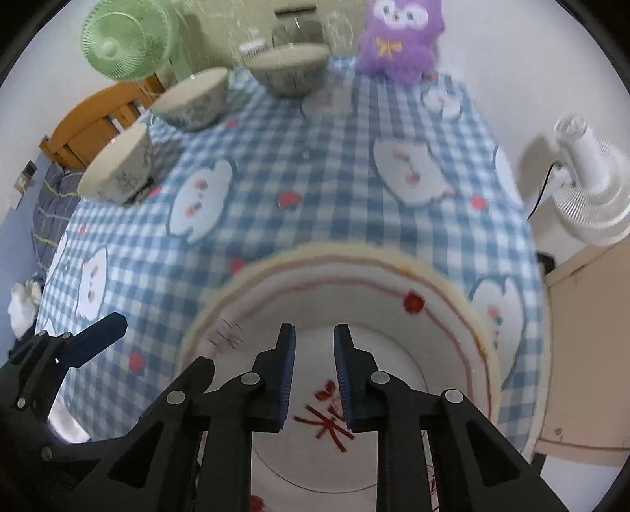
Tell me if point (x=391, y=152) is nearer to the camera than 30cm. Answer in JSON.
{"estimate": true}
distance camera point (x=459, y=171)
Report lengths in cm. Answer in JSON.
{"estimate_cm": 21.9}
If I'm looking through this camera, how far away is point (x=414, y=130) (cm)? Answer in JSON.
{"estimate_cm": 24.9}
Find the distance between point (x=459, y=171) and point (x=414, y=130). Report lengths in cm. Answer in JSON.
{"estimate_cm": 8.1}
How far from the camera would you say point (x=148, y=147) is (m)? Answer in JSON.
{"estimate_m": 0.213}
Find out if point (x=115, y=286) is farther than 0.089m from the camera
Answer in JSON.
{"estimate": true}
